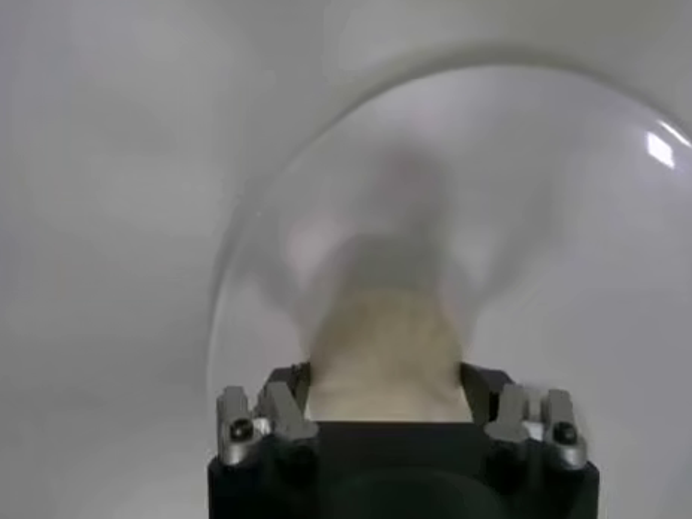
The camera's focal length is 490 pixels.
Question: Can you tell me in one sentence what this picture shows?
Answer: A robotic gripper has a pale beige, soft-looking item between its jaws above a round white plate on a light grey surface.

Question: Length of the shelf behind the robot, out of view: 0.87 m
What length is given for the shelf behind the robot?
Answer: 0.87 m

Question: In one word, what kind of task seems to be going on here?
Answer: Pick-and-place

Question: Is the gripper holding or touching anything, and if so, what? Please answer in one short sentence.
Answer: It appears to be holding a pale beige, rounded object between its jaws.

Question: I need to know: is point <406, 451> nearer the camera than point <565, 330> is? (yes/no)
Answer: yes

